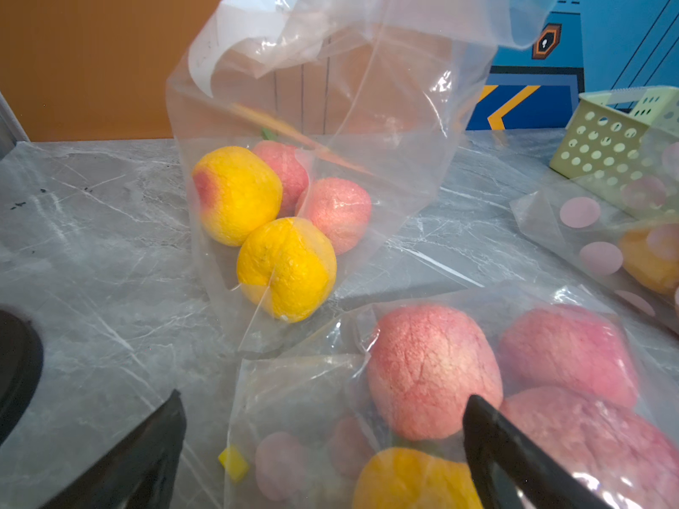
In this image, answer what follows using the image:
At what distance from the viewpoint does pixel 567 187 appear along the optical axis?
378 mm

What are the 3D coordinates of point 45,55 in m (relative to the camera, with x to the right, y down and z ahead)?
(-0.331, -0.210, 0.301)

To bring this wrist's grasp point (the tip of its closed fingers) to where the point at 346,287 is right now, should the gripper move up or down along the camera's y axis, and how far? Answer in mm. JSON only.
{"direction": "up", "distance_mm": 24}

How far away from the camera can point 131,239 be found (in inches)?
9.38

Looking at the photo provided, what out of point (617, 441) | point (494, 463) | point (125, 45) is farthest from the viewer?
point (125, 45)

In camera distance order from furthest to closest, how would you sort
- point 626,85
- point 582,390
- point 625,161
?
point 626,85
point 625,161
point 582,390

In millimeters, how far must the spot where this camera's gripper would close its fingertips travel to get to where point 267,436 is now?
82

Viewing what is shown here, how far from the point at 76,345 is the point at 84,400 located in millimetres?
38

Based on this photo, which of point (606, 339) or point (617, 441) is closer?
point (617, 441)

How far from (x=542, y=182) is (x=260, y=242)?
1.249 ft

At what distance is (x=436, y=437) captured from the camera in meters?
0.133

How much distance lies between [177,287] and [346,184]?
0.489 ft

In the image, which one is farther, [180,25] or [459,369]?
[180,25]

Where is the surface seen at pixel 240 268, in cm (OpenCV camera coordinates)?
(-6.5, 0.8, 18.3)

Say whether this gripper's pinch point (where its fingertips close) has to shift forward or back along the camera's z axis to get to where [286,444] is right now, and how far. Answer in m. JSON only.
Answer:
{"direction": "forward", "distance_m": 0.058}

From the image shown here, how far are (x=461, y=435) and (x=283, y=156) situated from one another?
0.695 ft

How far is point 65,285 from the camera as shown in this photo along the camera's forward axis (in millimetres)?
202

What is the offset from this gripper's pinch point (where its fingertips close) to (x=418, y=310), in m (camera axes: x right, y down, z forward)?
(0.045, -0.021, 0.058)

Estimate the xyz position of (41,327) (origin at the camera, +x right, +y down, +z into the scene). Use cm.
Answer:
(-19.7, 4.5, 18.0)

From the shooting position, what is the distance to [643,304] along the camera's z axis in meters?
0.242

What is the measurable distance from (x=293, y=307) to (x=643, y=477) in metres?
0.163

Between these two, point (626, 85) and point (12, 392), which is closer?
point (12, 392)

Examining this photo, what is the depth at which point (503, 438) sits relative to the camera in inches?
3.13

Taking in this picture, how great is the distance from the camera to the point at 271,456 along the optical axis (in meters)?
0.150

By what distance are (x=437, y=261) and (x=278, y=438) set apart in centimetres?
18.2

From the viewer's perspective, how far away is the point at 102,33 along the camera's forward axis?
0.302 metres

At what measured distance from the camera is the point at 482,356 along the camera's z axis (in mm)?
145
